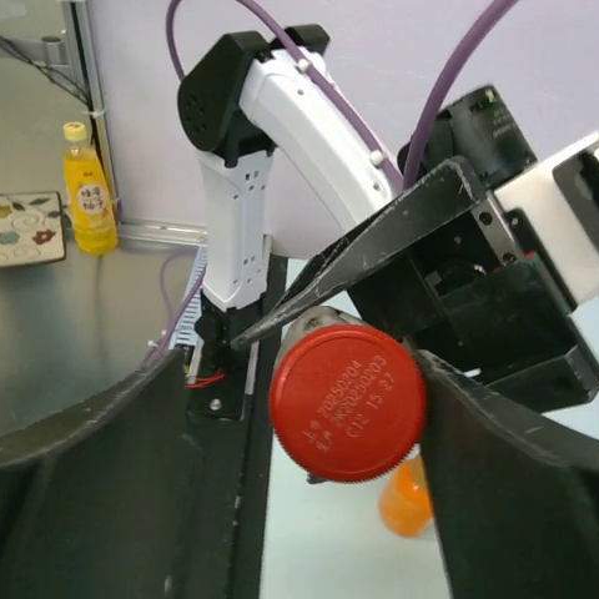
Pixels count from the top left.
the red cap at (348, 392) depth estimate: 0.116 meters
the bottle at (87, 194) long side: 0.218 meters
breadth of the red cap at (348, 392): 0.037 meters
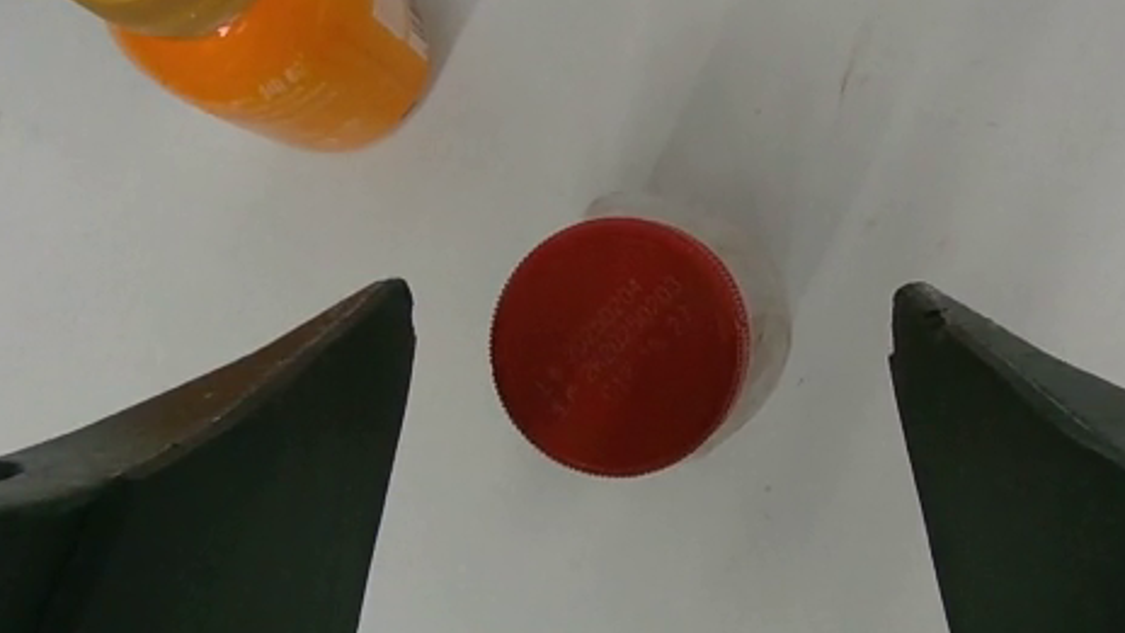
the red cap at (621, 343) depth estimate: 0.141 meters
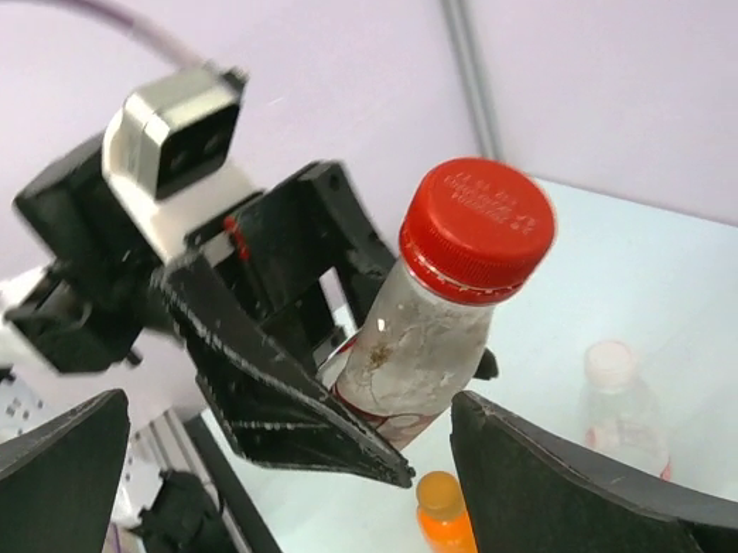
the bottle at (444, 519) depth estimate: 0.484 meters
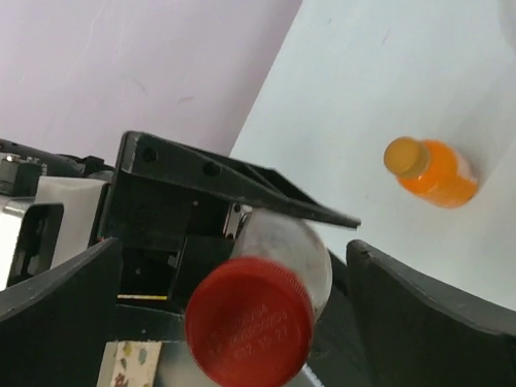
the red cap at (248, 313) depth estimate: 0.120 meters
